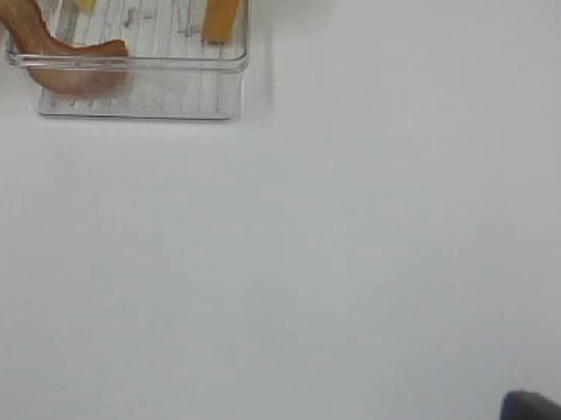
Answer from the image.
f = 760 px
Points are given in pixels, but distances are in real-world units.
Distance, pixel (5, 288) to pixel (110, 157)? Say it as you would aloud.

ten centimetres

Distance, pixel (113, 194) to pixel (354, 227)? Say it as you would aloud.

thirteen centimetres

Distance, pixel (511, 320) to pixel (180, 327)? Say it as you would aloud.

sixteen centimetres

